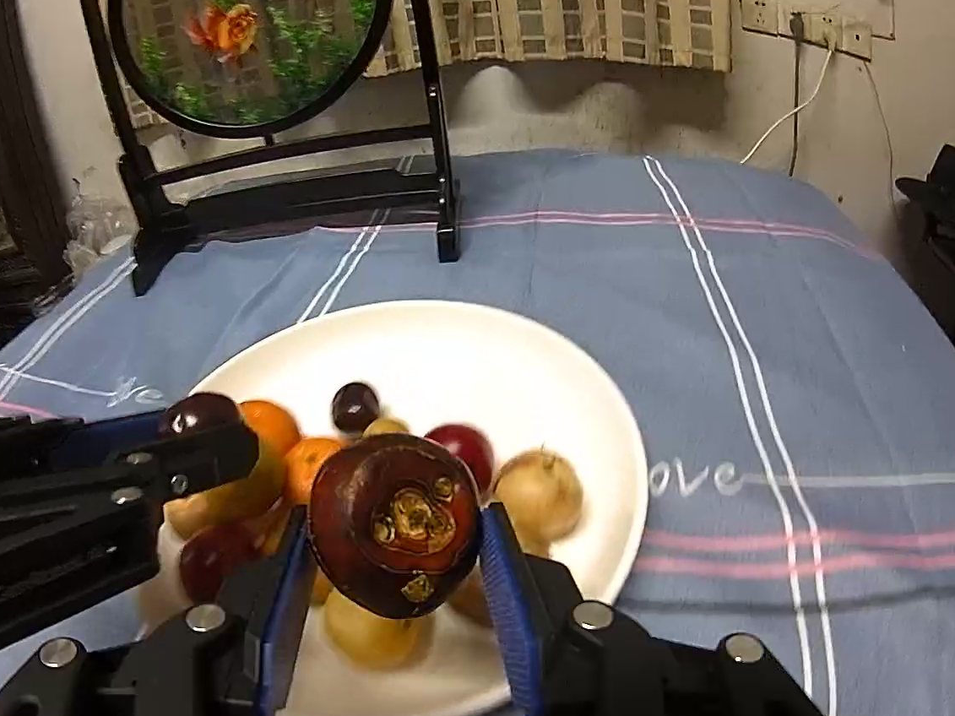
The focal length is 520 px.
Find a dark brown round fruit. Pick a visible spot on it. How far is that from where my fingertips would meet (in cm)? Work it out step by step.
Where the fingertips would meet: at (406, 530), depth ≈ 12.9 cm
Dark brown round fruit: at (392, 501), depth ≈ 11.1 cm
Forward = object depth - fingertip depth = 11.1 - 12.9 = -1.8 cm
Right of the fingertips ≈ -0.3 cm
Down from the fingertips ≈ -1.2 cm
Distance = sqrt(forward^2 + right^2 + down^2) = sqrt((-1.8)^2 + (-0.3)^2 + (-1.2)^2) = 2.2 cm
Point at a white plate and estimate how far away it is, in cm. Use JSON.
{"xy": [495, 371], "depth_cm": 29.5}
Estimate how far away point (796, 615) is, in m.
0.158
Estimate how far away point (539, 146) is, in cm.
100.3
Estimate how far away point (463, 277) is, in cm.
41.2
